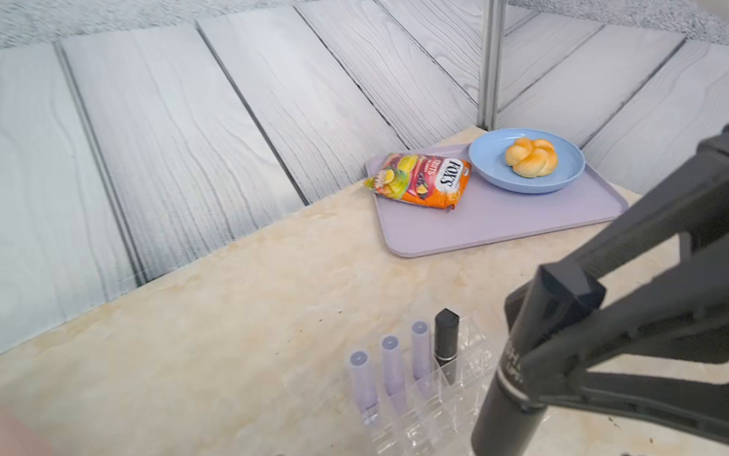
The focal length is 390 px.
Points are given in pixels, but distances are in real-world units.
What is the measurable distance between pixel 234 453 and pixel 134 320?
0.675 ft

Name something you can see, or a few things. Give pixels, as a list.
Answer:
- black tube (507, 421)

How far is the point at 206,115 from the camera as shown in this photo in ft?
1.761

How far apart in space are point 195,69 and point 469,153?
0.393m

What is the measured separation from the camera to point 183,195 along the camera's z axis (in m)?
0.542

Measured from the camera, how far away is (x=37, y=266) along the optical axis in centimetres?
47.3

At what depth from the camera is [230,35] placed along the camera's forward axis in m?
0.532

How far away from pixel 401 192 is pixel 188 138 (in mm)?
272

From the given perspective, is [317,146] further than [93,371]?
Yes

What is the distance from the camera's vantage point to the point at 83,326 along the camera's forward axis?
1.569ft

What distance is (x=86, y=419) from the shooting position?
0.390m

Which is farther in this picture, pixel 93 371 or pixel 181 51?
pixel 181 51

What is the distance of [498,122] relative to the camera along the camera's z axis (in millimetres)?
823

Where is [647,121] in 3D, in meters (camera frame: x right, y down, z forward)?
(0.480, -0.170, 0.593)

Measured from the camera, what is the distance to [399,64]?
2.275 ft

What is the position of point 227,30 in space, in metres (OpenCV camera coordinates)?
(-0.157, -0.222, 0.529)

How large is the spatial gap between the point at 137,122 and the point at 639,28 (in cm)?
70.6

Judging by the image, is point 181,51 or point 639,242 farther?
point 181,51
